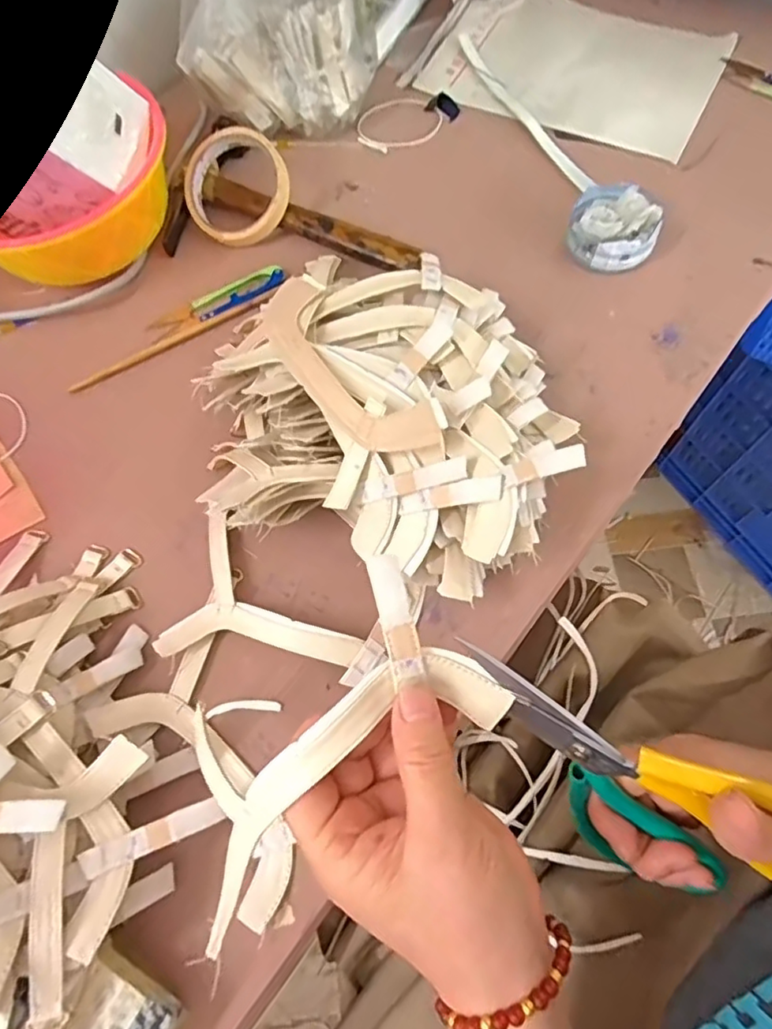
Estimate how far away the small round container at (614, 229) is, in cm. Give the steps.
Endpoints: (567, 229), (661, 229)
Real size: about 7.7 cm
Apparent size = 661 - 567 = 94 px
Focal length: about 590 px
Distance from the camera = focal length * real size / apparent size = 590 * 7.7 / 94 = 48.3 cm
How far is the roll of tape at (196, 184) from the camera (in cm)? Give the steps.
Endpoints: (237, 125), (237, 247)
Real size: about 10.4 cm
Apparent size = 247 - 125 = 122 px
Distance from the camera = focal length * real size / apparent size = 590 * 10.4 / 122 = 50.3 cm
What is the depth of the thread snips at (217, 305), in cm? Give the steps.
Endpoints: (152, 328), (282, 269)
Real size: about 11.8 cm
Apparent size = sqrt((282 - 152)^2 + (328 - 269)^2) = 143 px
Distance from the camera = focal length * real size / apparent size = 590 * 11.8 / 143 = 48.7 cm
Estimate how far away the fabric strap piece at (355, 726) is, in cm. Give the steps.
Endpoints: (206, 955), (511, 694)
Real size: about 16.3 cm
Apparent size = sqrt((511 - 206)^2 + (955 - 694)^2) = 401 px
Distance from the camera = focal length * real size / apparent size = 590 * 16.3 / 401 = 24.0 cm
